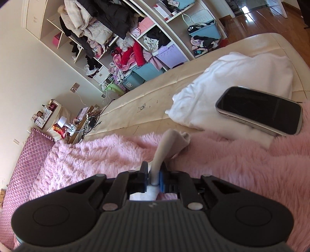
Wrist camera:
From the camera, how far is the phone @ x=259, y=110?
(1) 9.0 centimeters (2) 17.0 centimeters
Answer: (2)
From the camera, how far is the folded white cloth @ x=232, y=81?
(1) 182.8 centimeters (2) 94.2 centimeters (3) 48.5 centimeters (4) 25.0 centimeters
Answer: (4)
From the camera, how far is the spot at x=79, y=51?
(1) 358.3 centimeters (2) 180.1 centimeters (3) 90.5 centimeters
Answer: (2)
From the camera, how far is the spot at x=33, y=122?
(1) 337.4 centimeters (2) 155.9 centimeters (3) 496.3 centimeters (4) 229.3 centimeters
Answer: (2)
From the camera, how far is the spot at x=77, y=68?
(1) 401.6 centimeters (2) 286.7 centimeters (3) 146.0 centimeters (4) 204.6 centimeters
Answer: (4)
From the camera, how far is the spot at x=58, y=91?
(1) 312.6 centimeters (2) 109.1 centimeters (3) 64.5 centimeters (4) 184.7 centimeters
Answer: (4)
